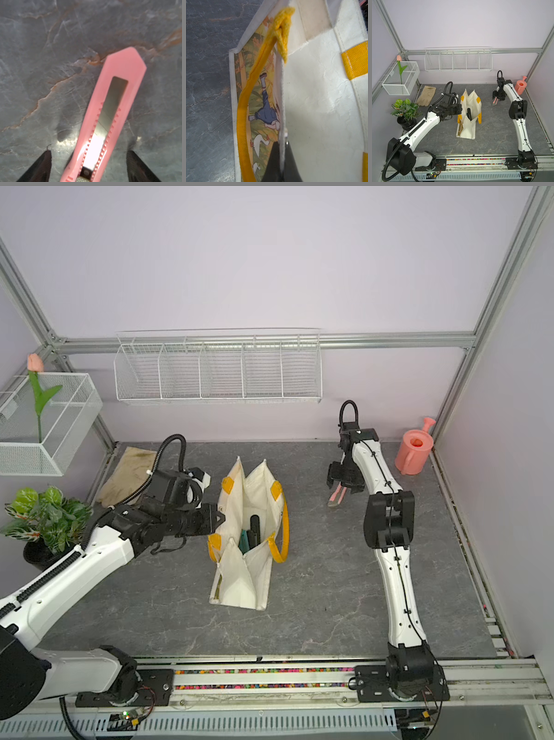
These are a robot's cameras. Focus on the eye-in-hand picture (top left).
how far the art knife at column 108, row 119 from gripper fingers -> About 4.1 cm
